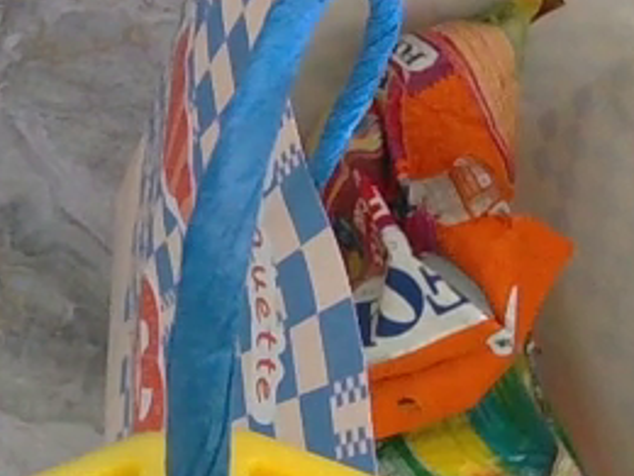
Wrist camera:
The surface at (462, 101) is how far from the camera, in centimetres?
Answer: 30 cm
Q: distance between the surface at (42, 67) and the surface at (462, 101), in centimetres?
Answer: 23 cm
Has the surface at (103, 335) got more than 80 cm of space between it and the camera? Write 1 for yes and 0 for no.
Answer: 0
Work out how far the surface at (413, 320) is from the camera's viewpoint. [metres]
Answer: 0.28 m
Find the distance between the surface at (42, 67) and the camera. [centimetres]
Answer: 44 cm
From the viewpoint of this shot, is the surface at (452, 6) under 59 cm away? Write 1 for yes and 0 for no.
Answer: 1
